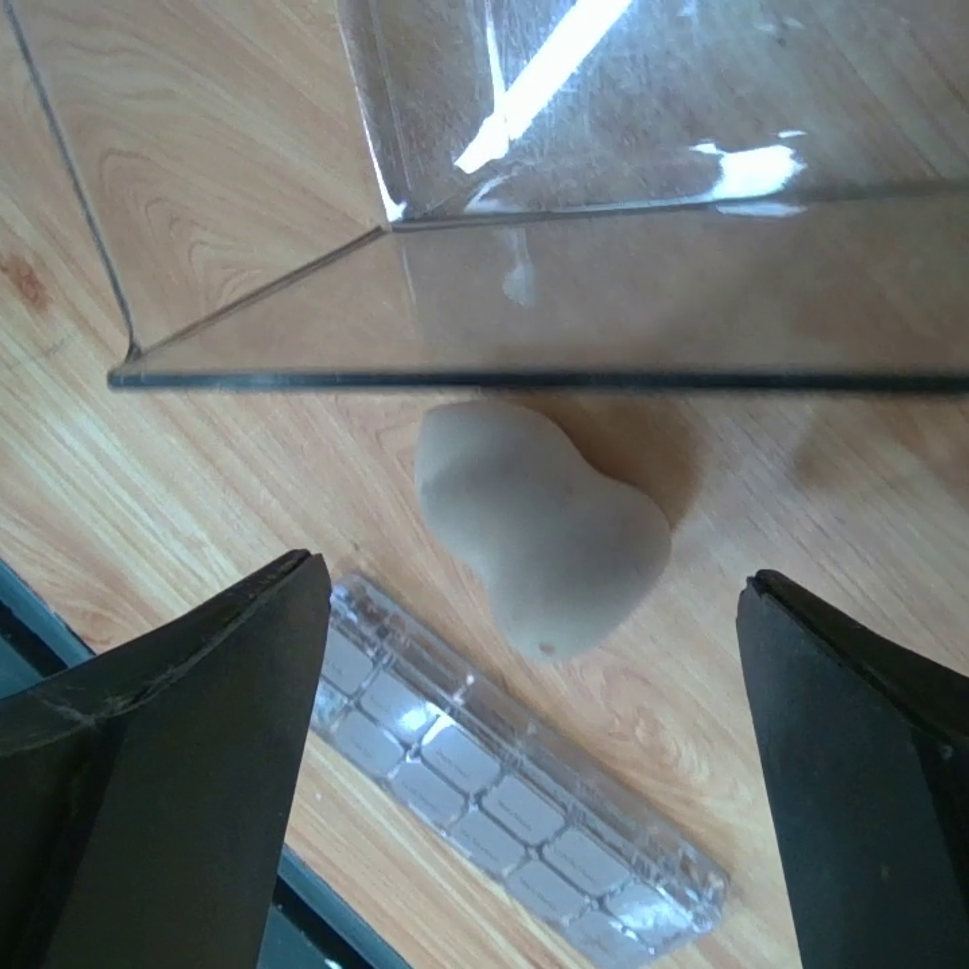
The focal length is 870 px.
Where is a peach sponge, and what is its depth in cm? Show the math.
Location: (544, 521)
Endpoints: (416, 443), (634, 611)
Apparent size = sqrt((634 - 416)^2 + (611 - 443)^2) = 275 px
True size ≈ 5.5 cm
Distance from the camera = focal length * true size / apparent size = 870 * 5.5 / 275 = 17.4 cm
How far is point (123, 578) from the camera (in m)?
0.275
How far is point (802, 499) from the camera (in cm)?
16.6
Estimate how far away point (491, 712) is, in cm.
22.3
